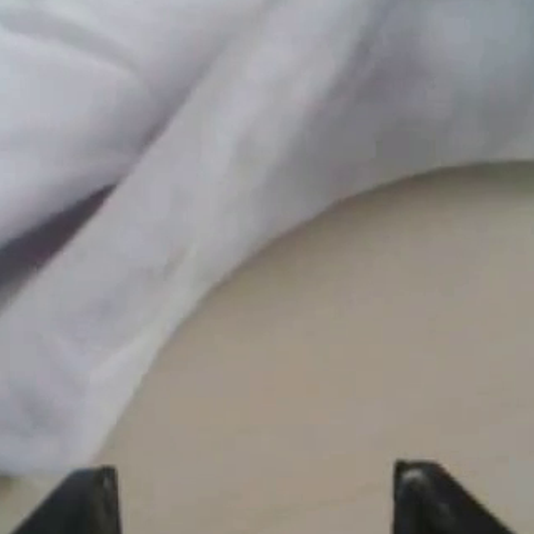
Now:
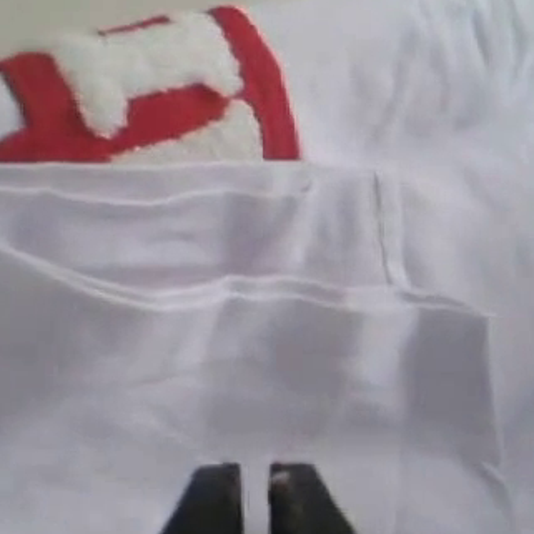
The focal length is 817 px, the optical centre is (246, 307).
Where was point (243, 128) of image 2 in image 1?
out of view
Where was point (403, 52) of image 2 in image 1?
out of view
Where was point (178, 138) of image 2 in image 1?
out of view
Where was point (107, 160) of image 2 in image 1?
out of view
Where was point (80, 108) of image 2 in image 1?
out of view
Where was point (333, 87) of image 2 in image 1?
out of view
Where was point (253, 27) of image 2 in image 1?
out of view
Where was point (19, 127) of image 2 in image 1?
out of view
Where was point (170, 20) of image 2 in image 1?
out of view
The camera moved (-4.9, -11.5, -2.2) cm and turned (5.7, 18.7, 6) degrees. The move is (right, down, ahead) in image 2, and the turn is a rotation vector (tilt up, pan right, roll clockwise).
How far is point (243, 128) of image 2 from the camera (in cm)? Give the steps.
Match in image 1: out of view, so can't triangulate
Estimated depth ~ 19.9 cm
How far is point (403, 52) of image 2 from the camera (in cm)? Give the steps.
Match in image 1: out of view, so can't triangulate
Estimated depth ~ 25.3 cm
